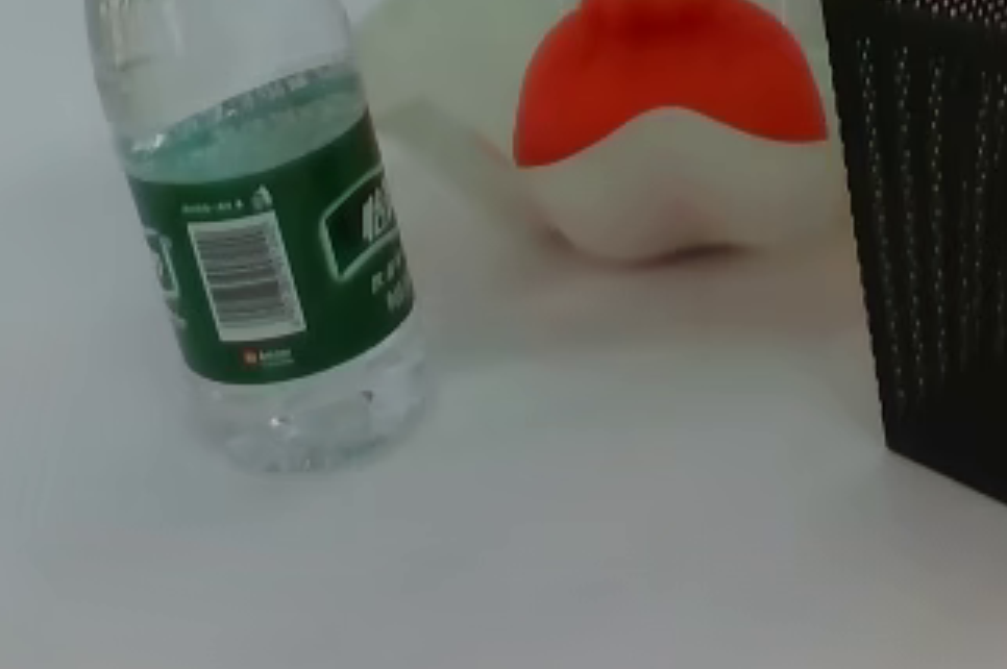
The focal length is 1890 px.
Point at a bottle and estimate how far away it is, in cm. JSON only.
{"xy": [214, 10], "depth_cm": 42.2}
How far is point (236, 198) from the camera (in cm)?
42.7
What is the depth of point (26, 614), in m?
0.426
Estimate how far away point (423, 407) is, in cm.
46.9
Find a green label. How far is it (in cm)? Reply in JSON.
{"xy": [283, 282], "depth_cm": 43.4}
